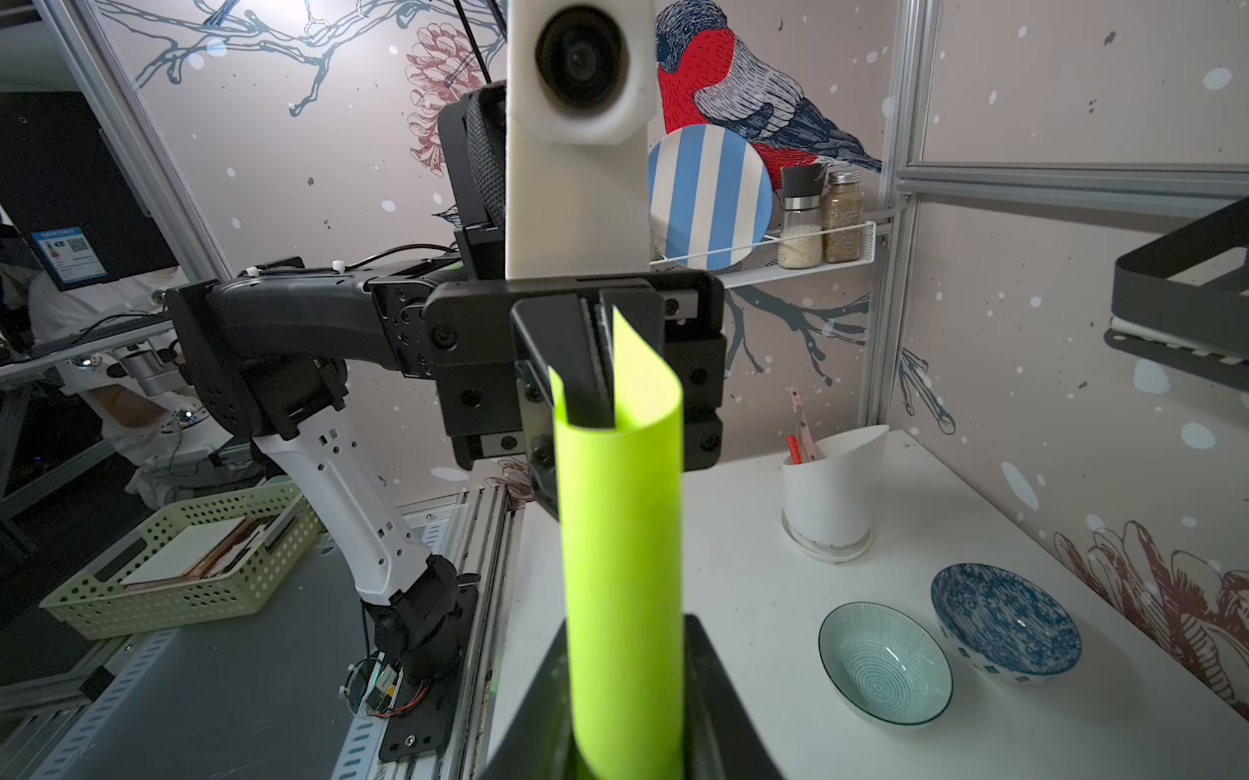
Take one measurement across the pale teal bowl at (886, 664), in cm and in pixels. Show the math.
Physical size ≈ 10.3 cm
Opposite edges: (849, 702), (920, 626)
Apparent size = √((920 - 849)² + (702 - 626)²) = 104 px
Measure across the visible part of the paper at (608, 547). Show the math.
Physical size ≈ 1.5 cm
Opposite edges: (563, 550), (680, 543)
Apparent size = √((680 - 563)² + (550 - 543)²) = 117 px
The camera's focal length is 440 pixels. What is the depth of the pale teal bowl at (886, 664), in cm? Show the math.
Distance from the camera = focal length · physical size / apparent size = 440 · 10.3 / 104 = 43.6 cm
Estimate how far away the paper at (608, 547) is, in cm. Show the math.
Distance from the camera = focal length · physical size / apparent size = 440 · 1.5 / 117 = 5.6 cm
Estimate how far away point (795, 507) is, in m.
0.584
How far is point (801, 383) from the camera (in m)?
0.832
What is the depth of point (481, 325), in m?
0.135
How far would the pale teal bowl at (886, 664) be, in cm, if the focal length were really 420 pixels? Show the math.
Distance from the camera = focal length · physical size / apparent size = 420 · 10.3 / 104 = 41.6 cm
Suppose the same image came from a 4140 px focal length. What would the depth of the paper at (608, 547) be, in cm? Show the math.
Distance from the camera = focal length · physical size / apparent size = 4140 · 1.5 / 117 = 53.1 cm
